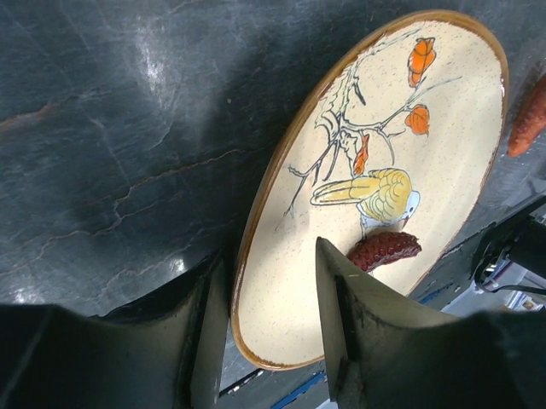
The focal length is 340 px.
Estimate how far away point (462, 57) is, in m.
0.154
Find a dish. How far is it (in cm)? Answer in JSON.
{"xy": [389, 146], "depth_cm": 17.2}
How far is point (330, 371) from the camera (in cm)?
10.3
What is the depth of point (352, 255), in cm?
19.6
